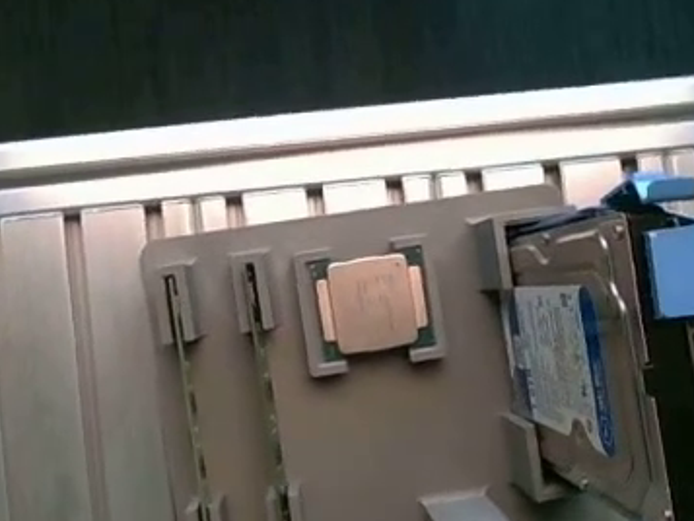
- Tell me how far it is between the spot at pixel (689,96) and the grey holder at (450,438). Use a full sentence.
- The distance separating the spot at pixel (689,96) and the grey holder at (450,438) is roughly 213 mm.
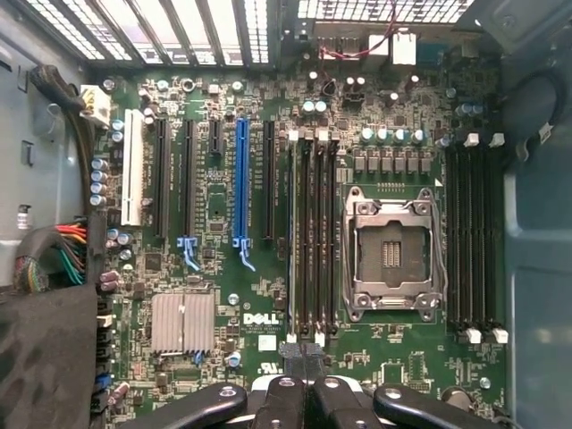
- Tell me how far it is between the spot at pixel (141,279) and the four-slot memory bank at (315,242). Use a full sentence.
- The distance separating the spot at pixel (141,279) and the four-slot memory bank at (315,242) is roughly 136 mm.
